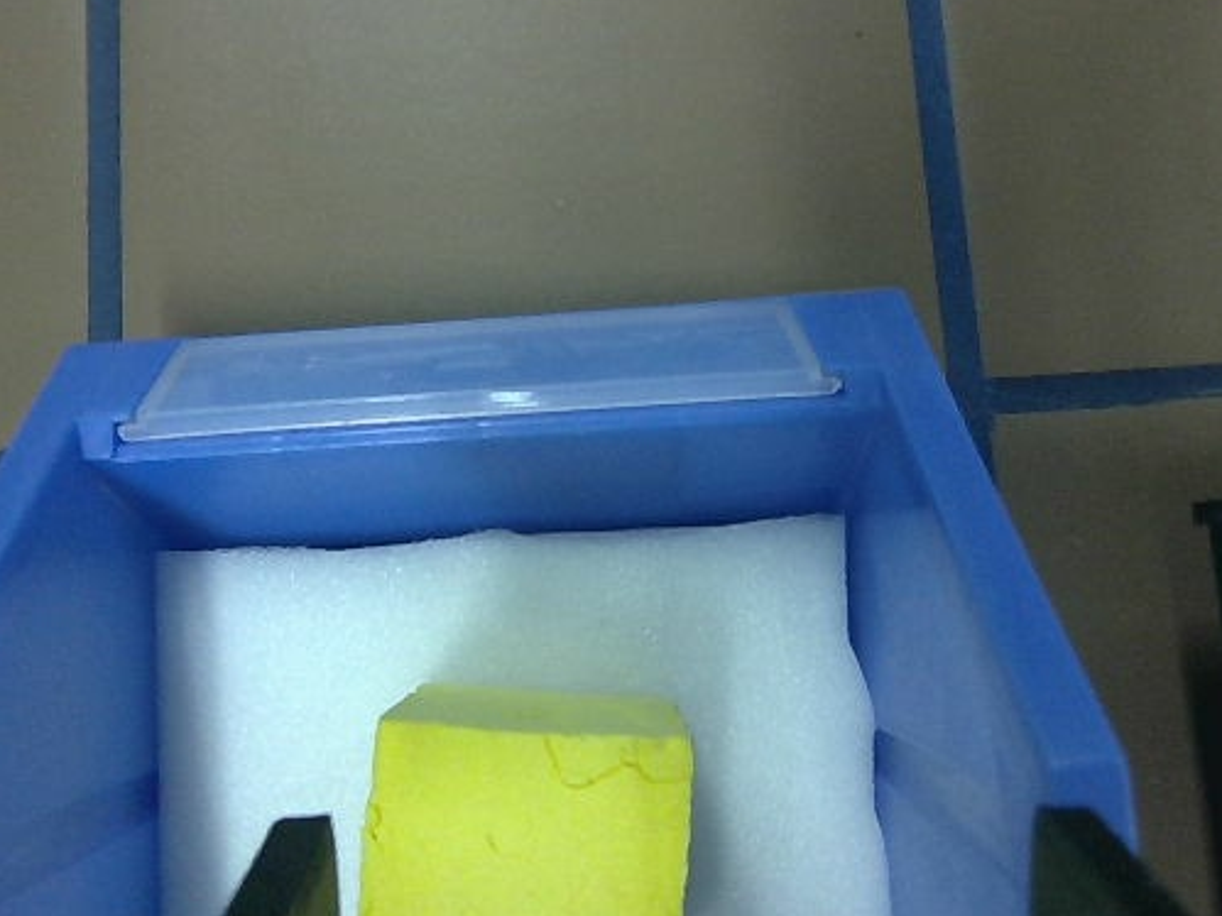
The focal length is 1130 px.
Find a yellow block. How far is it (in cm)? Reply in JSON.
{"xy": [527, 853], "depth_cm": 21.0}
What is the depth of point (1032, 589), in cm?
19.2
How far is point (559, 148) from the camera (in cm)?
32.4
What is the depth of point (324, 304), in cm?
32.1
